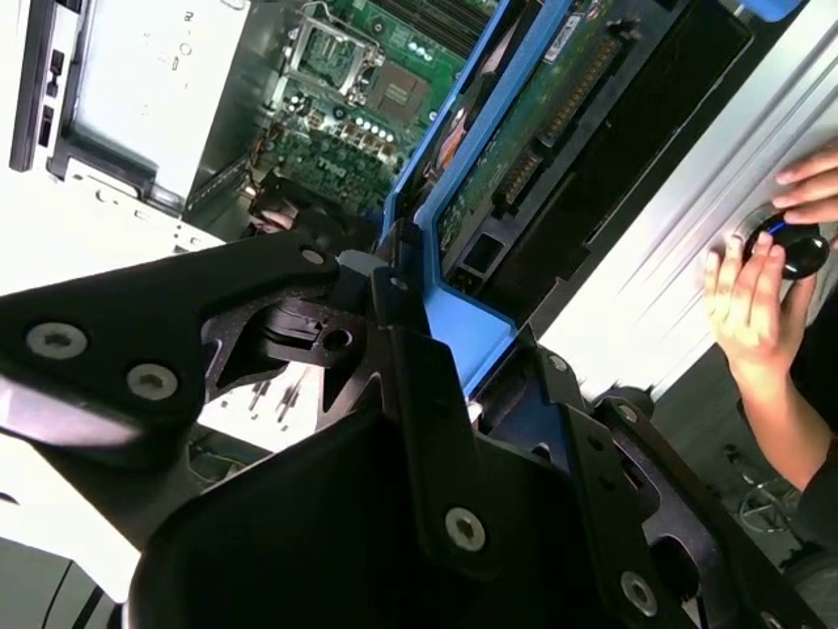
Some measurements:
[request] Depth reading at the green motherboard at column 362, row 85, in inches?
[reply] roughly 17.0 inches
